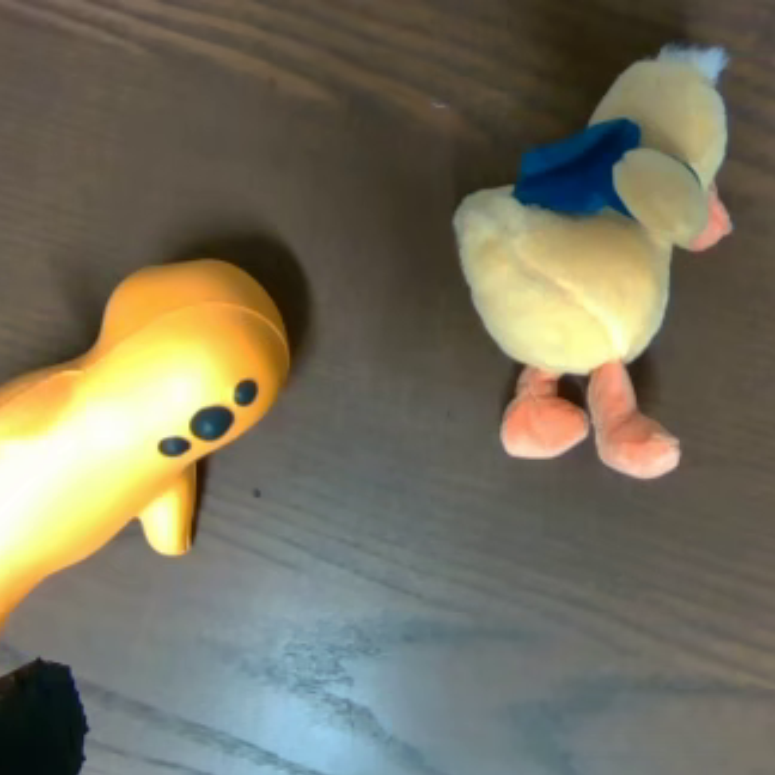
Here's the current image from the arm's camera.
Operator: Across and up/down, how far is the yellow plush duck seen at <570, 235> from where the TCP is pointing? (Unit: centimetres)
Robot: 4.2 right, 2.0 up
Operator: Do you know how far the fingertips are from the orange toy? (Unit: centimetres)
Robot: 18.5
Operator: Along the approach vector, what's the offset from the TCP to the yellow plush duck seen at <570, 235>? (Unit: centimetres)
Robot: 17.4
